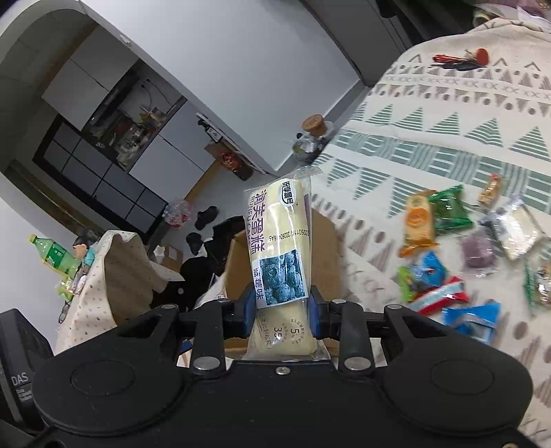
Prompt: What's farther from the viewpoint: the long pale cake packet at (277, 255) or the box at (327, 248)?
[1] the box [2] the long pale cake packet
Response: [1] the box

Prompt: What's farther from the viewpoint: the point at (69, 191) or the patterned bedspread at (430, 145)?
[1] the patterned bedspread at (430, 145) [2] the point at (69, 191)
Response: [2] the point at (69, 191)

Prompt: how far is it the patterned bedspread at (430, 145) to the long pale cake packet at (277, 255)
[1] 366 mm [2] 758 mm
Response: [1] 366 mm

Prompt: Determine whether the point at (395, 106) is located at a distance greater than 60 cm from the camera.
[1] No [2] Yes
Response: [1] No

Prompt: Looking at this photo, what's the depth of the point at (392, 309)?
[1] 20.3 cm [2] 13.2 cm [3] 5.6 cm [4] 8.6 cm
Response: [4] 8.6 cm

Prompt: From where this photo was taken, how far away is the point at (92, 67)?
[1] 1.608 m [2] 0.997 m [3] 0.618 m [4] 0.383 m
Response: [1] 1.608 m

